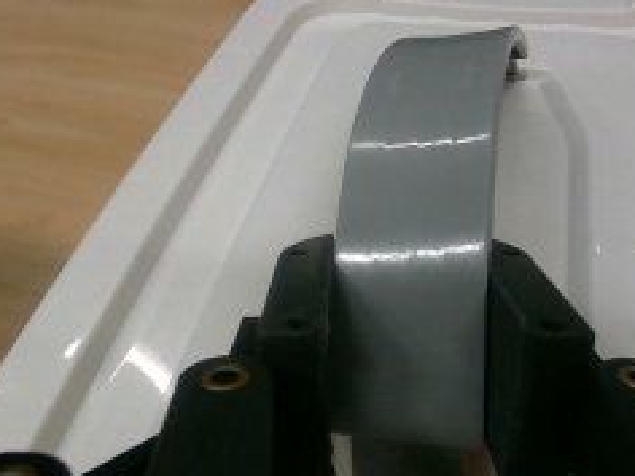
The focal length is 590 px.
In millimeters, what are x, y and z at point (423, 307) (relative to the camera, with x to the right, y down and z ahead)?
(16, 11, 88)

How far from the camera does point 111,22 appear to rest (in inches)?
16.01

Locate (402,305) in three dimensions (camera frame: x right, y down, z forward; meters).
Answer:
(0.013, 0.010, 0.089)

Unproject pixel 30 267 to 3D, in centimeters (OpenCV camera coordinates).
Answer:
(-13.0, 1.4, 27.0)

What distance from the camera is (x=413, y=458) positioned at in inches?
3.59

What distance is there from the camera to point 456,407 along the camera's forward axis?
0.087 m

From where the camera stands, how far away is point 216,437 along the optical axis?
6.0 cm

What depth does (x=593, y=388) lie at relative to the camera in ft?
0.225

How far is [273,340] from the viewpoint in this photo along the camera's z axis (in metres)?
0.073

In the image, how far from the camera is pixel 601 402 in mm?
66

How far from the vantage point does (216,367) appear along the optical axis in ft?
0.234

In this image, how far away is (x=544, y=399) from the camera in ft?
0.238
